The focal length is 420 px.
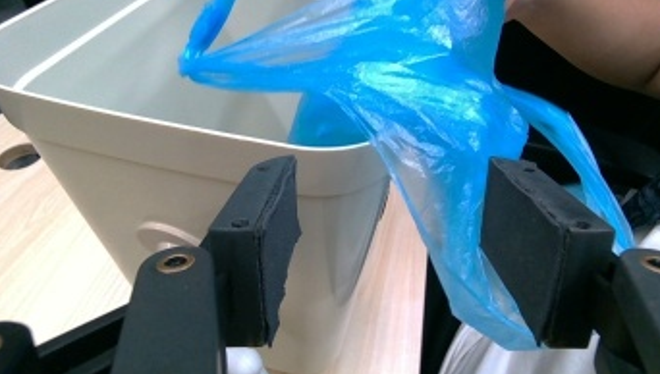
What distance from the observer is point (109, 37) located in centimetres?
22.2

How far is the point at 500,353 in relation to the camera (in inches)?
15.24

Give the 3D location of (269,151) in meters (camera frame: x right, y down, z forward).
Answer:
(-0.018, -0.011, 0.125)

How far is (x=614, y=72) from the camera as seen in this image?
0.425 metres

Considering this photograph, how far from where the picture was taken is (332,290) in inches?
8.50

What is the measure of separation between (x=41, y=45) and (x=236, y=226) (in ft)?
0.563

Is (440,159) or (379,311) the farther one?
(379,311)

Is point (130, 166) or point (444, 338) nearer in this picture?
point (130, 166)

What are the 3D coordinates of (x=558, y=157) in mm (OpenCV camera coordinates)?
(279, -36, 491)

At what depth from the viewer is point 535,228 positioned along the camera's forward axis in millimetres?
80

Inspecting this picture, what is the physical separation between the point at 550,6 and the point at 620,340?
1.265ft

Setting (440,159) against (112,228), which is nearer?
(440,159)

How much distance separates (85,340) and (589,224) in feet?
0.287

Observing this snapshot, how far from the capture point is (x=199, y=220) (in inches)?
6.85

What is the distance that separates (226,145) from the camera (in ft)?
0.448

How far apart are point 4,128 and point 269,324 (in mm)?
663

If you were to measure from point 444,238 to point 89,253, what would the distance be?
0.422 m

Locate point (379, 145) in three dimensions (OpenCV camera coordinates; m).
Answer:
(0.017, -0.014, 0.144)

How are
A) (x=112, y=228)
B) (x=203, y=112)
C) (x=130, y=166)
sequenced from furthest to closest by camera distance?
(x=203, y=112) > (x=112, y=228) > (x=130, y=166)

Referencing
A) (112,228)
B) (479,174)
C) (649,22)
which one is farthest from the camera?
(649,22)

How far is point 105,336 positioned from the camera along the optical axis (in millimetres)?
73

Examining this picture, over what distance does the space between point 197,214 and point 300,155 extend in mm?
66

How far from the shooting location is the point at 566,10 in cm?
36.9
